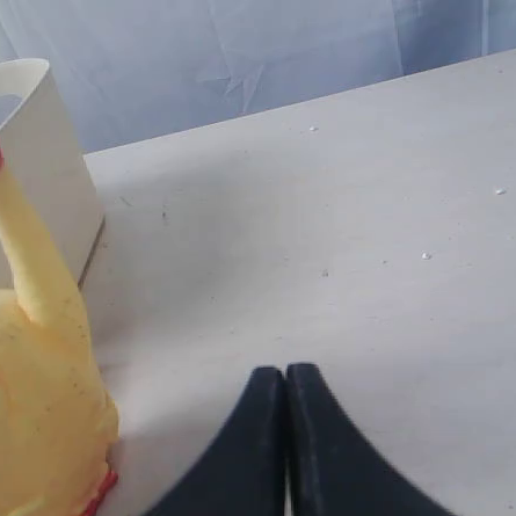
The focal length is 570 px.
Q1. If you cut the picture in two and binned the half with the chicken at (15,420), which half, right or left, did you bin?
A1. left

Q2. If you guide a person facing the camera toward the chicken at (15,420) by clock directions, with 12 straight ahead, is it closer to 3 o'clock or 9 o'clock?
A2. 3 o'clock

